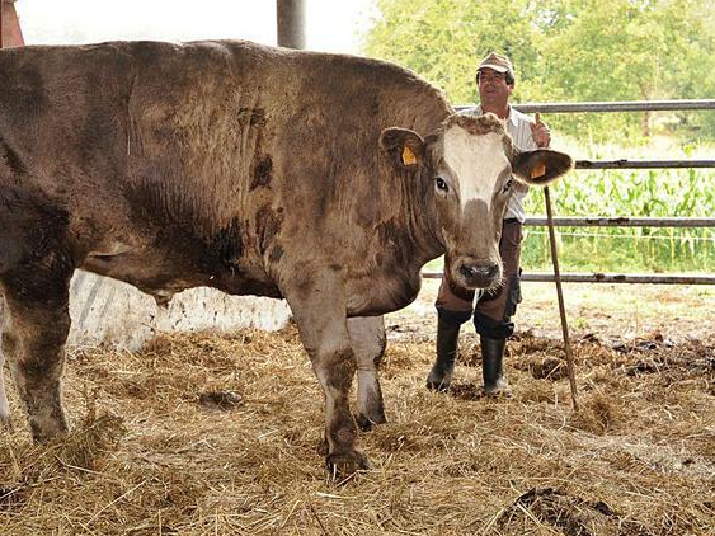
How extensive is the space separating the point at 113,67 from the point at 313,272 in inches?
49.0

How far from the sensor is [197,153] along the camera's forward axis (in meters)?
4.60

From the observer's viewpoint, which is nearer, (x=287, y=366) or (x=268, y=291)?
(x=268, y=291)

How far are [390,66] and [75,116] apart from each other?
4.51ft

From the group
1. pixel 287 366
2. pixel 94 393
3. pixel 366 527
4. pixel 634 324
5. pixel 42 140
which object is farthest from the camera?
pixel 634 324

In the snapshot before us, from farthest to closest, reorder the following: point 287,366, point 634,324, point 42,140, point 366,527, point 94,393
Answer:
1. point 634,324
2. point 287,366
3. point 94,393
4. point 42,140
5. point 366,527

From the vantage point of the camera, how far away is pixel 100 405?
5727 mm

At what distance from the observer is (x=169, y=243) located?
468cm

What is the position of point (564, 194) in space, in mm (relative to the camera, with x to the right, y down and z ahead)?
(2710, -956, 13985)

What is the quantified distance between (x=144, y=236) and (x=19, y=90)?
797mm

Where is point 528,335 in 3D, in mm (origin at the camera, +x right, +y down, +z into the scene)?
(1237, 490, 7715)

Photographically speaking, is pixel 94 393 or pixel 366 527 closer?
pixel 366 527

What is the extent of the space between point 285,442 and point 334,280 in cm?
90

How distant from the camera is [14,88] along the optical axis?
4556 mm

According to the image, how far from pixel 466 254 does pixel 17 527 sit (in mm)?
1923

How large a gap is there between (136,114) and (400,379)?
8.70ft

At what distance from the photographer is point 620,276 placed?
8483 mm

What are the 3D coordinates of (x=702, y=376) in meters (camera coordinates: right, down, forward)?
(2.16, 0.68, 6.67)

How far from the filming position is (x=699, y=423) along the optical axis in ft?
18.0

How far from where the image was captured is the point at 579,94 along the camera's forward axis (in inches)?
1490

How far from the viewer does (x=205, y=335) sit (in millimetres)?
7473

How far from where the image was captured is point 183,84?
463 centimetres

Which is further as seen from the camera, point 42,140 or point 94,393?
point 94,393
